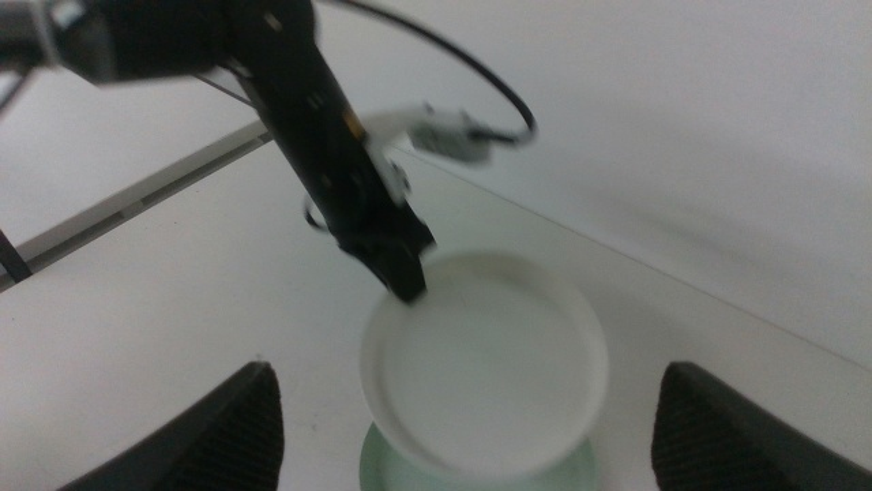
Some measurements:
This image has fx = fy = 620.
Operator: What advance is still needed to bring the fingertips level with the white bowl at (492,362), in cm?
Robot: The gripper's remaining advance to be level with the white bowl at (492,362) is 30.7 centimetres.
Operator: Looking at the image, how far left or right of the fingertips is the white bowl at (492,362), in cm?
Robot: The side-to-side move that centers the gripper on the white bowl at (492,362) is 3.5 centimetres to the right.
